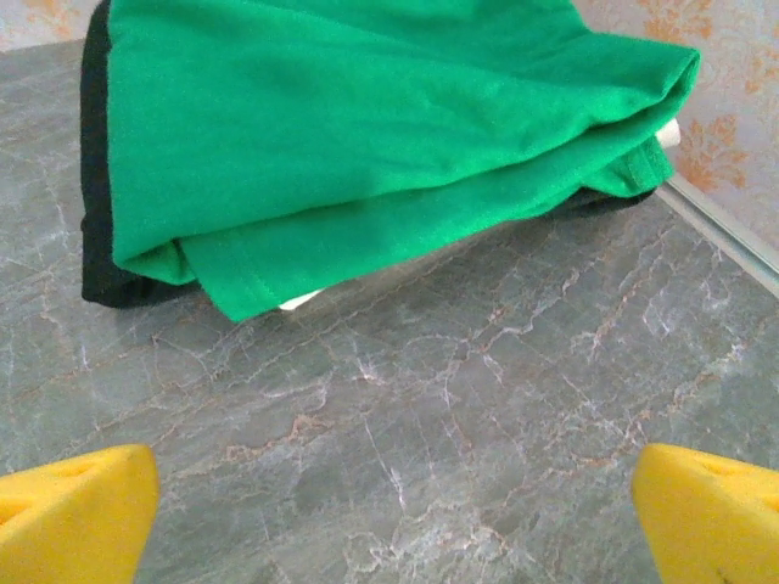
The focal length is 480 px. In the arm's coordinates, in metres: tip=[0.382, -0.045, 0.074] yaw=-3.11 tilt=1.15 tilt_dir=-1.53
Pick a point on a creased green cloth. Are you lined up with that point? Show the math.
Creased green cloth: pixel (304, 145)
Spot straight below the gripper: (401, 536)
Error right in the image ≈ -0.031 m
Error up in the image ≈ 0.106 m
Image right, in the arm's axes = (cos(yaw), sin(yaw)) = (cos(-3.11), sin(-3.11)) = (-1.000, -0.032)
Image up, in the arm's axes = (-sin(yaw), cos(yaw)) = (0.032, -1.000)
Move = error right · image right + error up · image up = -0.031 · (-1.000, -0.032) + 0.106 · (0.032, -1.000) = (0.034, -0.105) m
Goal = tip + move = (0.382, -0.045) + (0.034, -0.105) = (0.416, -0.150) m
Distance to move = √(0.034² + (-0.105)²) = 0.110 m
Lined up (within 0.02 m)? 0.110 ≥ 0.02, so no
